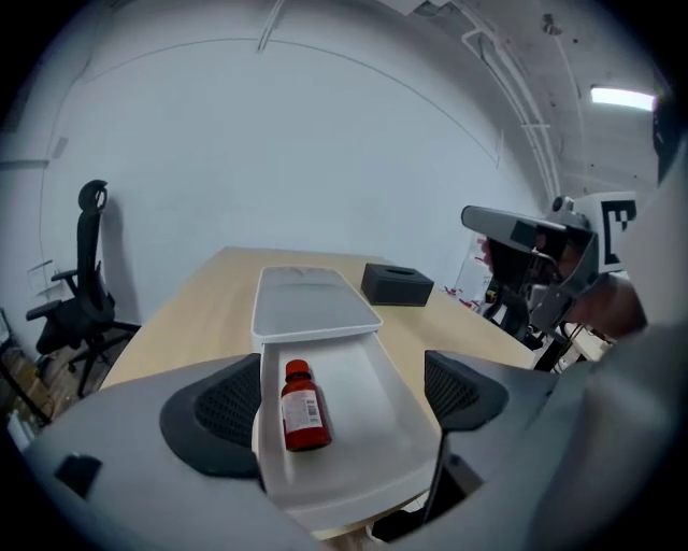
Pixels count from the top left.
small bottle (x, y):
(303, 407)
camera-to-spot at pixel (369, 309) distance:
29.0 cm
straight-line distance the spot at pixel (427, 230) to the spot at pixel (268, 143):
130.8 cm
